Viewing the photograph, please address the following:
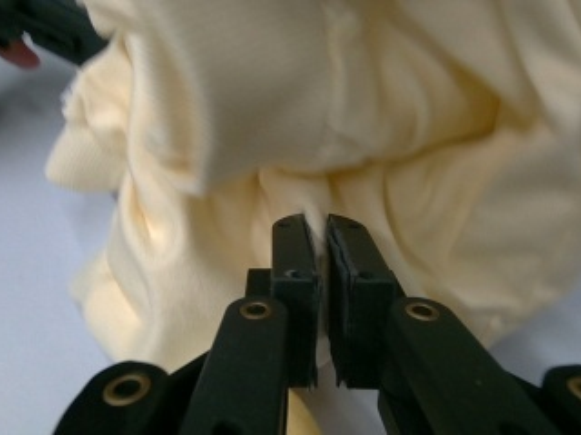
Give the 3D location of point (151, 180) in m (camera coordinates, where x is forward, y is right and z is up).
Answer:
(0.107, -0.038, 0.010)

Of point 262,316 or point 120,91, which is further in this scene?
point 120,91

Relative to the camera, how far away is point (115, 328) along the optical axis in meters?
0.13

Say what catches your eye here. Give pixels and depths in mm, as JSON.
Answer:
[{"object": "sweatshirt", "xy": [398, 116], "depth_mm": 95}]

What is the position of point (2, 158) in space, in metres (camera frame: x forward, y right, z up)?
(0.225, -0.170, 0.035)

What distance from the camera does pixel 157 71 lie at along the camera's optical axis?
82 mm

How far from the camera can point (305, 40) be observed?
0.08 metres

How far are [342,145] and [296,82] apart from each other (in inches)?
0.76

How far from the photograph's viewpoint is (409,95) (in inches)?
3.67

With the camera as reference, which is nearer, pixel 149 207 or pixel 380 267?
pixel 380 267

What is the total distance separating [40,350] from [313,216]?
129mm

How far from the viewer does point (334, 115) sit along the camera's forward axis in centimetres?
9.1

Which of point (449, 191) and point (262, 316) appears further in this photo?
point (449, 191)

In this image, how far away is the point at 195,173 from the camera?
9.4 cm

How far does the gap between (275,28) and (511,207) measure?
66 millimetres

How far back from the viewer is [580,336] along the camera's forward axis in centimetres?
12.0

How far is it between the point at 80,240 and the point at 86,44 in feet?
0.29

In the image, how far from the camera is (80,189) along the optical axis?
0.18m
